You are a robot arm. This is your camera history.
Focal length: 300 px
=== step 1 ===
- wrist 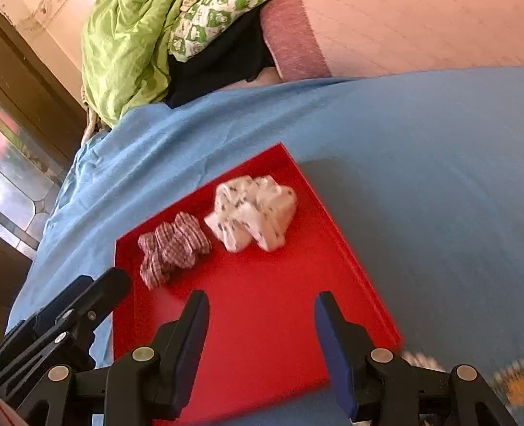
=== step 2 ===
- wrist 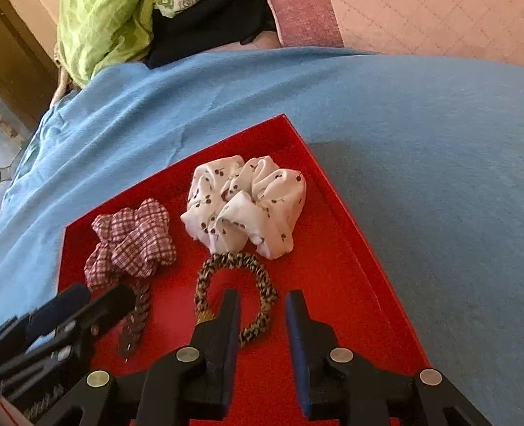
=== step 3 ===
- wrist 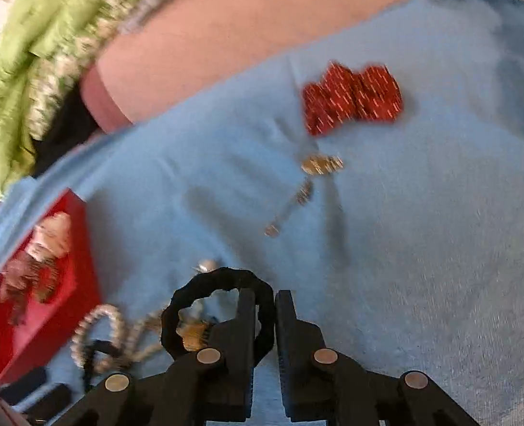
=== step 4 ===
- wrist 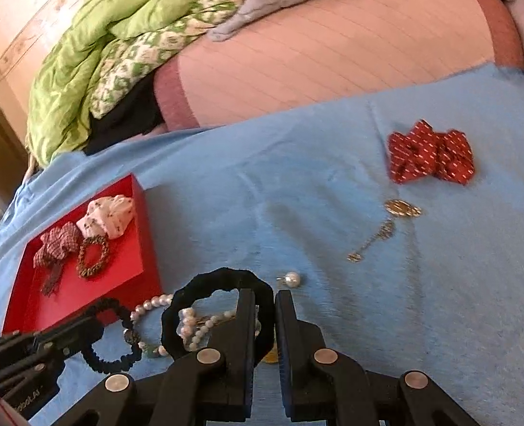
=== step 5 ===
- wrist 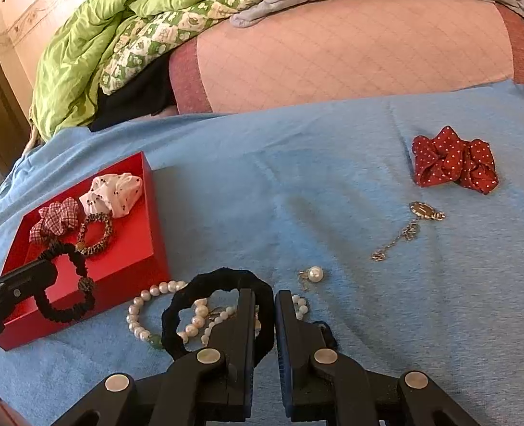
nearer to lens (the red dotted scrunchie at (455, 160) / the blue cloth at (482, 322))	the blue cloth
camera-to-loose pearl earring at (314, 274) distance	21.3 centimetres
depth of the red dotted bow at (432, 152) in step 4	23.3 centimetres
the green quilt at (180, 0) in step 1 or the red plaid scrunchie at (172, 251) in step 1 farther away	the green quilt
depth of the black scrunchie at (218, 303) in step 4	23.6 centimetres
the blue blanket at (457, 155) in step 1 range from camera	24.6 centimetres
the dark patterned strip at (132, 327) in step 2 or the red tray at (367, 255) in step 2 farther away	the dark patterned strip
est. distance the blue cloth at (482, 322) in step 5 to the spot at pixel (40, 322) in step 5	37.0 centimetres
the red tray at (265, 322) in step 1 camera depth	23.4 centimetres
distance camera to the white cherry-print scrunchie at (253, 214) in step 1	25.4 centimetres
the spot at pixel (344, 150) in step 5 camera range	33.8 centimetres
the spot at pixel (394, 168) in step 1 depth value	27.3 centimetres
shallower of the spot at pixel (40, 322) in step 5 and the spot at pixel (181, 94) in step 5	the spot at pixel (40, 322) in step 5
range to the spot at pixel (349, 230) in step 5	24.4 centimetres
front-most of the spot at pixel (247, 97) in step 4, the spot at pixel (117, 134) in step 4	the spot at pixel (247, 97) in step 4
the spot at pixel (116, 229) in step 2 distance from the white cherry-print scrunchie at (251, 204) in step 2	12.4 centimetres
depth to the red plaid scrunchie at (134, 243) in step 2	20.9 centimetres
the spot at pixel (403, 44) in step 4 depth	42.3 centimetres
